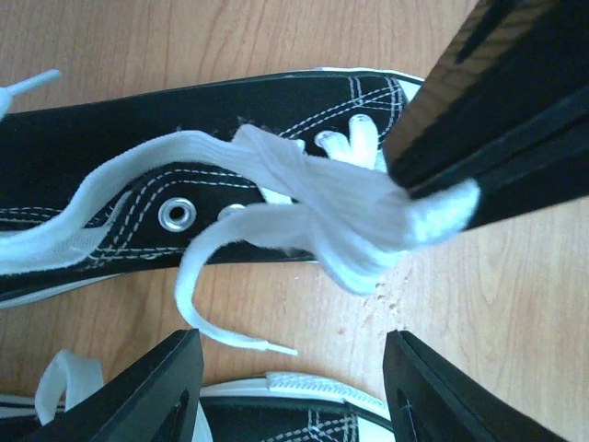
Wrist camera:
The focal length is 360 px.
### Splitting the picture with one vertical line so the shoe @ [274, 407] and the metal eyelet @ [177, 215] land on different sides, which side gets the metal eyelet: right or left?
Left

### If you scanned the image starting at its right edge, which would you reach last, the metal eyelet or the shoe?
The metal eyelet

